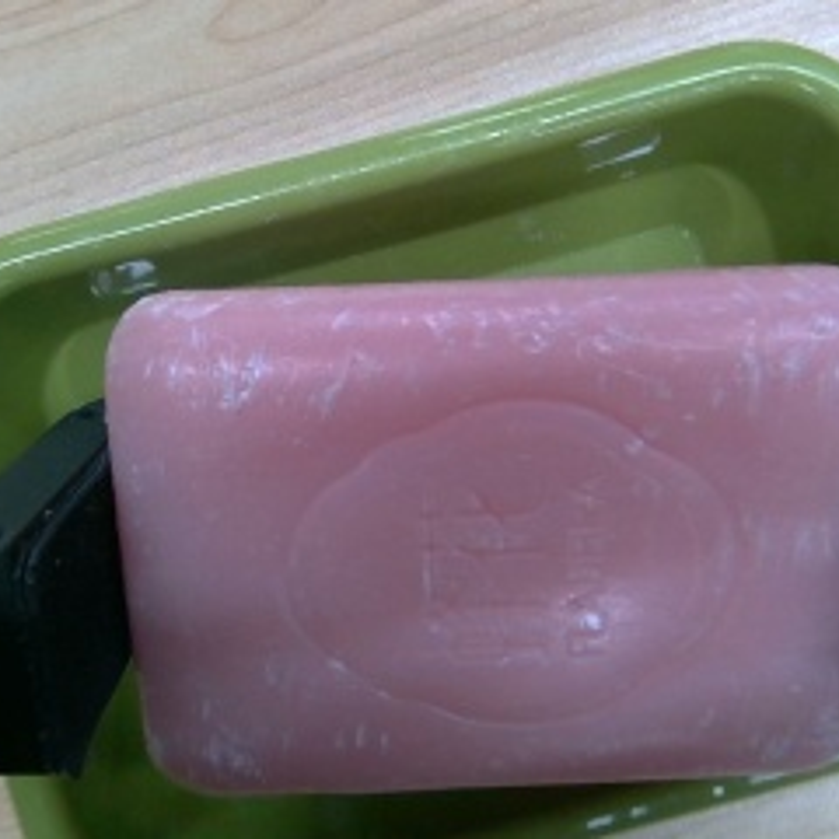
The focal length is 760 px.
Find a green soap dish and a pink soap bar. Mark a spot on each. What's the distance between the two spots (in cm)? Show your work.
Green soap dish: at (718, 159), depth ≈ 10.4 cm
Pink soap bar: at (505, 498), depth ≈ 7.2 cm
Offset across the image ≈ 5.5 cm
Depth offset = 10.4 - 7.2 = 3.2 cm
Distance = sqrt(offset across the image^2 + depth offset^2) = sqrt(5.5^2 + 3.2^2) = 6.4 cm
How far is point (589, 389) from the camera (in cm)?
7.0
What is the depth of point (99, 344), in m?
0.111
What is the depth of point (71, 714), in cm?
7.3
